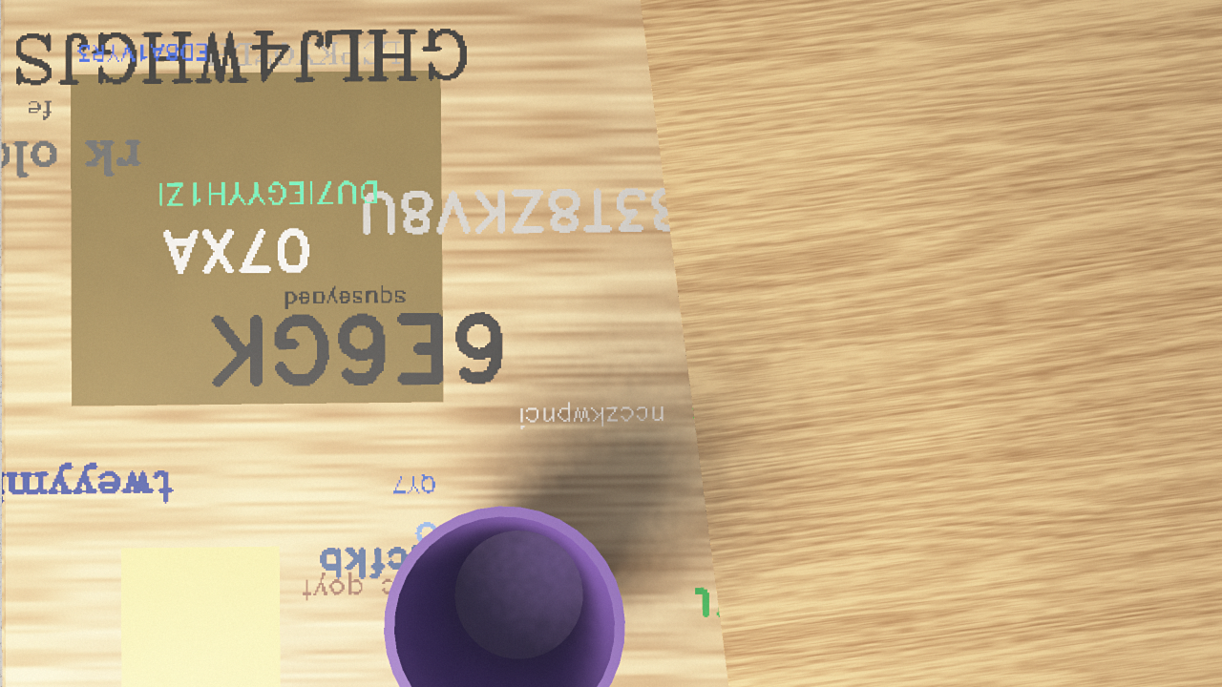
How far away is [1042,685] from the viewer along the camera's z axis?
0.56 meters

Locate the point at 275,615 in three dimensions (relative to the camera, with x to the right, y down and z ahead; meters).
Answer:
(-0.112, 0.091, 0.556)

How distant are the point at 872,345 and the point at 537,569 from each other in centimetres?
13.4

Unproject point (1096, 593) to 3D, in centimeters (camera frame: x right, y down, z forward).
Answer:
(16.2, 8.3, 55.6)

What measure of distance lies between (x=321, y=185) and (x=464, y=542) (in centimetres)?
13.2

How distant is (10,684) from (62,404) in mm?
95

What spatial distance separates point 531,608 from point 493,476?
0.04 metres

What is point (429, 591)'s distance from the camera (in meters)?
0.52

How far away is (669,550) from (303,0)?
0.22m

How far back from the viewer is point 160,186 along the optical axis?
56.0 cm

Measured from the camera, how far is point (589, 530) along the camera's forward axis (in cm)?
55.7

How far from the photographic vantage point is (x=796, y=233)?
559mm

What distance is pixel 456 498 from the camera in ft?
1.83

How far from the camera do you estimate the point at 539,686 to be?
1.702ft

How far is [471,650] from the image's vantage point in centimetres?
54.2

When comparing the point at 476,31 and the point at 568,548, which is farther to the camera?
the point at 476,31

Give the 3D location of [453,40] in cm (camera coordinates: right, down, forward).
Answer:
(-5.3, -10.2, 56.1)

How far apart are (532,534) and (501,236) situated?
10.0 centimetres

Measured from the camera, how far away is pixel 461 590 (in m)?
0.55
